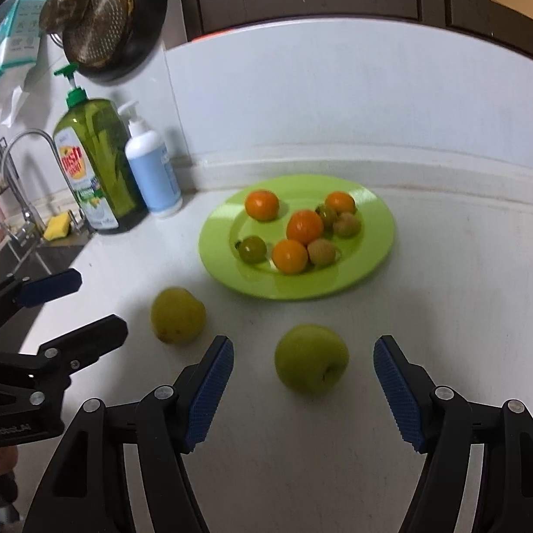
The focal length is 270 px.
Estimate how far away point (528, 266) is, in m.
0.242
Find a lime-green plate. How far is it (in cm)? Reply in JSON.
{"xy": [228, 224], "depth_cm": 31.2}
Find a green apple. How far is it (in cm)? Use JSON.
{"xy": [312, 357], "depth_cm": 15.6}
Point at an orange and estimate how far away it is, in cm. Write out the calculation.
Pixel: (289, 255)
Endpoints: (271, 254), (308, 260)
Size in pixels = sqrt((308 - 271)^2 + (260 - 254)^2) = 37 px
Real size ≈ 3.4 cm
Distance = focal length * real size / size in pixels = 270 * 3.4 / 37 = 24.8 cm
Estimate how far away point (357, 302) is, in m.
0.234
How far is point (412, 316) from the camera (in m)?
0.218
